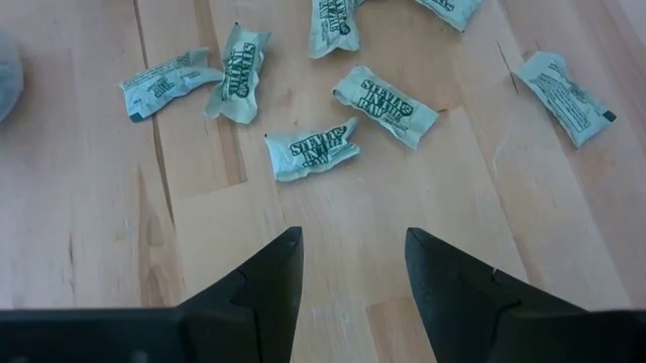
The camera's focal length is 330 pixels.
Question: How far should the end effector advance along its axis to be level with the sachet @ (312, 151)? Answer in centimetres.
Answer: 7.2

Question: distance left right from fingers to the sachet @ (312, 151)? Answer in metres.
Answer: left: 0.017

